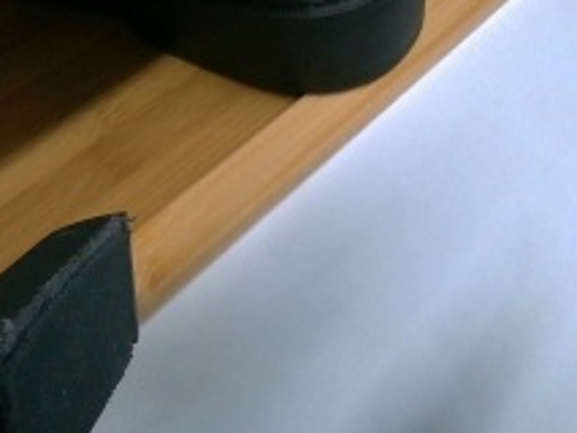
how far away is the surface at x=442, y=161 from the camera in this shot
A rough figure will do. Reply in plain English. The distance from the camera to the surface at x=442, y=161 is 196 millimetres.
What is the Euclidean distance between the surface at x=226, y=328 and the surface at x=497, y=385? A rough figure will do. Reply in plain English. The distance separating the surface at x=226, y=328 and the surface at x=497, y=385 is roughly 76 millimetres.
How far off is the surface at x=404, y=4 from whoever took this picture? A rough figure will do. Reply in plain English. Measured from the camera, the surface at x=404, y=4 is 188 millimetres away.
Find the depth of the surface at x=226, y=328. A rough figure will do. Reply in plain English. From the viewpoint of this photo, the surface at x=226, y=328 is 170 millimetres away.
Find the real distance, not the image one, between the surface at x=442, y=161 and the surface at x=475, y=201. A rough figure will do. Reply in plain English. Measured point to point, the surface at x=442, y=161 and the surface at x=475, y=201 are 19 millimetres apart.
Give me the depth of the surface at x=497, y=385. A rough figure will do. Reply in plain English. The depth of the surface at x=497, y=385 is 156 millimetres.
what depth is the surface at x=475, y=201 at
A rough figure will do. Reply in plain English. The camera is separated from the surface at x=475, y=201 by 187 millimetres.
